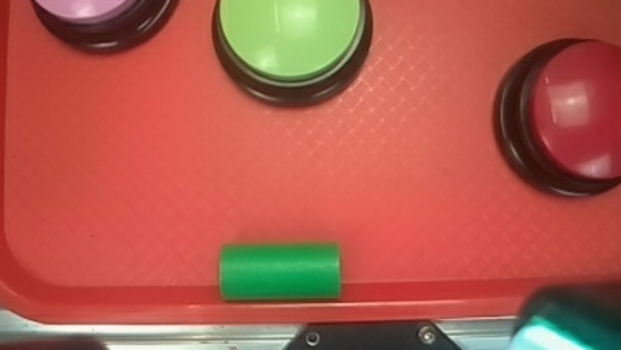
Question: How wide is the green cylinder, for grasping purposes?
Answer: approx. 1.1 inches

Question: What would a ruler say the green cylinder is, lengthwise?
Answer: approx. 2.4 inches

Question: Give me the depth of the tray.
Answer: approx. 10.8 inches

